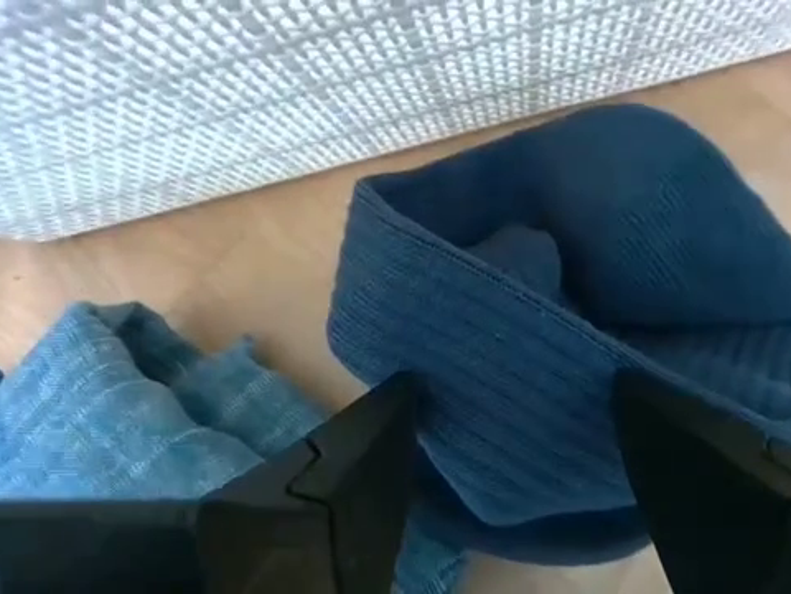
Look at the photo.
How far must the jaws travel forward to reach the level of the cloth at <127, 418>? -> Estimated 13 millimeters.
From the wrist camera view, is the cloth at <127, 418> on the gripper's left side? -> yes
